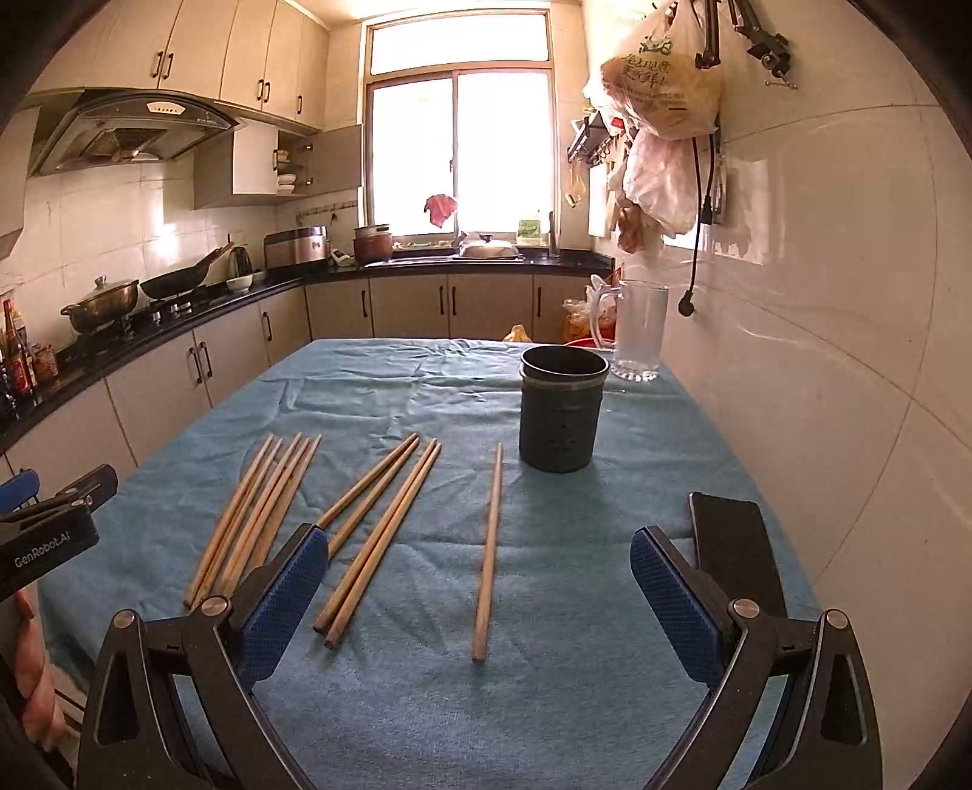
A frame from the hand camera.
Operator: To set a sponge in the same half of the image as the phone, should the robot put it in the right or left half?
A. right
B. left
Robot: A
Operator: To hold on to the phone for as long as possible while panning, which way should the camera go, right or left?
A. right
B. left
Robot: A
